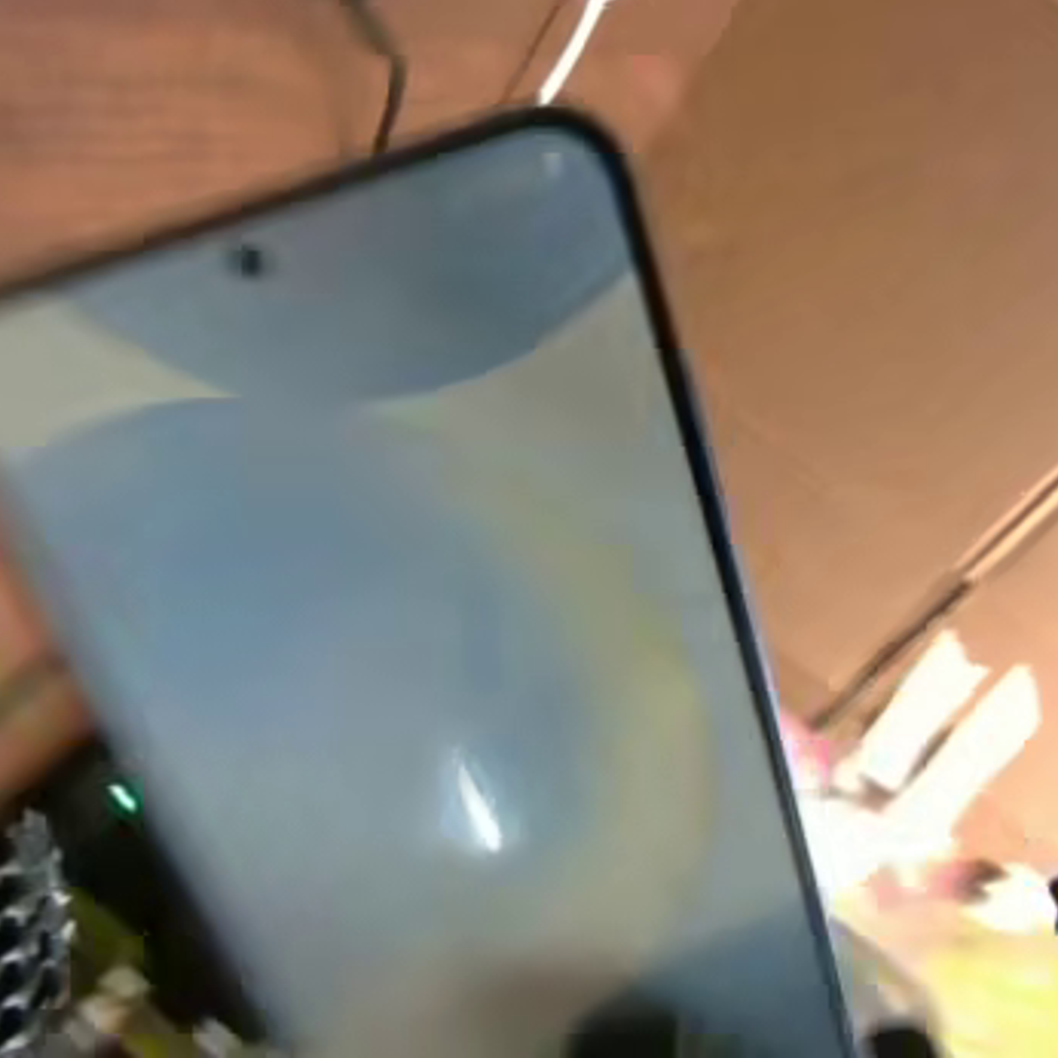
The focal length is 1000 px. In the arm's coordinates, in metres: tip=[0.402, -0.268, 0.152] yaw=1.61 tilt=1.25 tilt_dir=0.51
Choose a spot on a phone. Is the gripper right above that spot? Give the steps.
Phone: pixel (322, 420)
Spot straight below the gripper: (12, 465)
Gap right in the picture ≈ 0.023 m
Gap up in the picture ≈ -0.003 m
Picture right, in the arm's axes = (cos(yaw), sin(yaw)) = (cos(1.61), sin(1.61)) = (-0.039, 0.999)
Picture up, in the arm's axes = (-sin(yaw), cos(yaw)) = (-0.999, -0.039)
Move = gap right × picture right + gap up × picture up = 0.023 × (-0.039, 0.999) + (-0.003) × (-0.999, -0.039) = (0.002, 0.023) m
New position = tip + move = (0.402, -0.268) + (0.002, 0.023) = (0.404, -0.245) m
Distance to move = √(0.002² + 0.023²) = 0.023 m
Lined up (within 0.02 m)? 0.023 ≥ 0.02, so no
